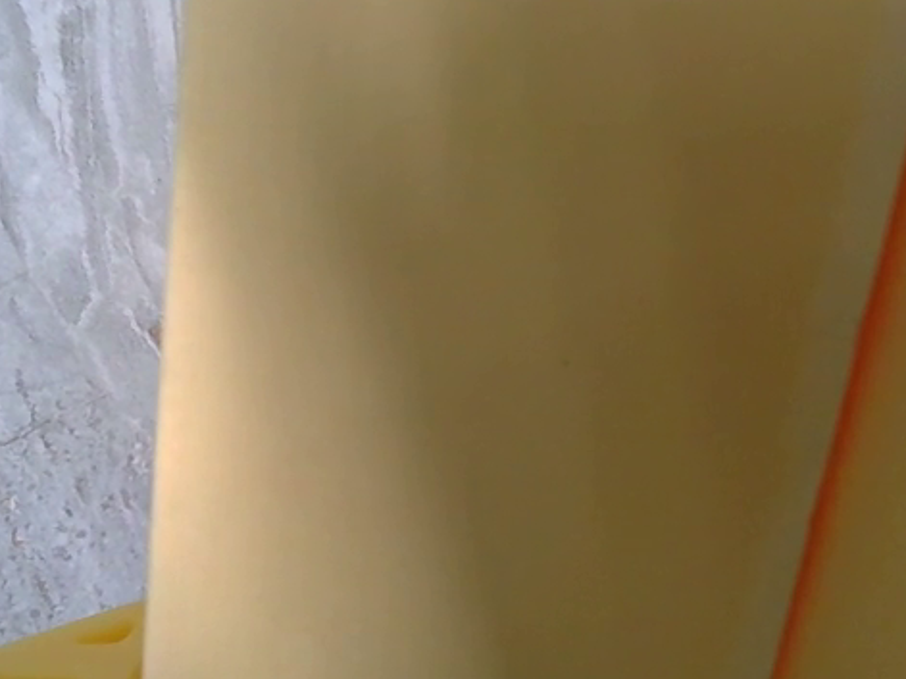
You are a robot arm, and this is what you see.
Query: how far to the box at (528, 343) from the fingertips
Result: Approx. 56 millimetres
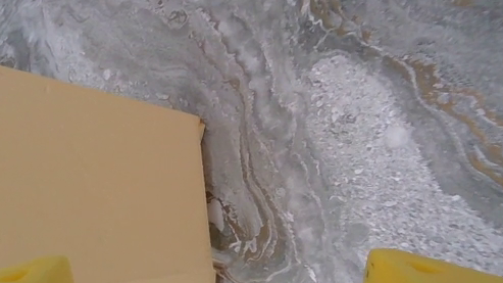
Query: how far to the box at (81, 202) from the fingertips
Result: Approx. 121 millimetres
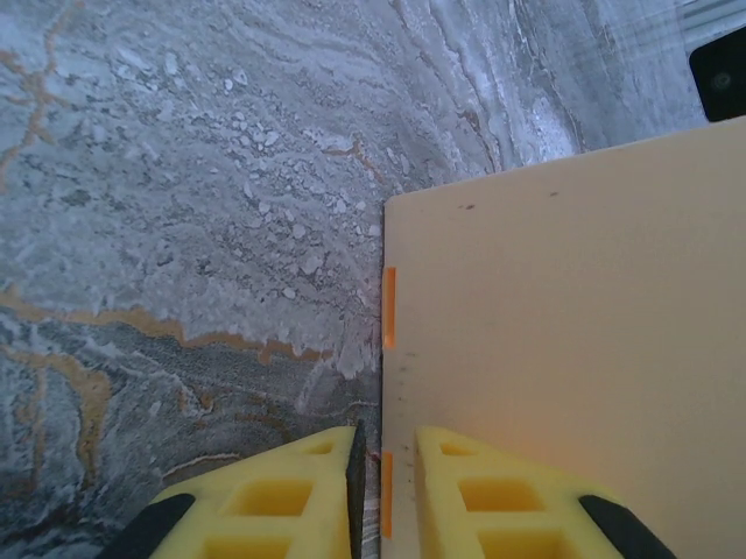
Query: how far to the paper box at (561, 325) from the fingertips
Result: Approx. 43 millimetres
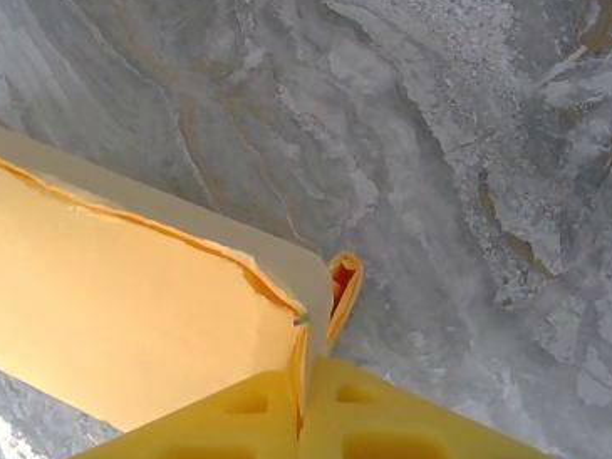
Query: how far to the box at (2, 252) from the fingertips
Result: Approx. 56 millimetres
